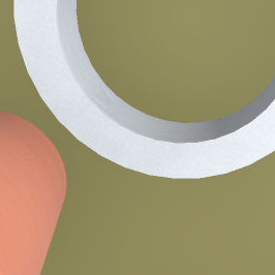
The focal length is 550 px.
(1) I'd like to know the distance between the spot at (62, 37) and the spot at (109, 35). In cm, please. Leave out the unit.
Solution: 2.3
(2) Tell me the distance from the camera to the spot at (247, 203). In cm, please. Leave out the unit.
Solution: 21.4
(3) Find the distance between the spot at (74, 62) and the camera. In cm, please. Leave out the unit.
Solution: 19.0
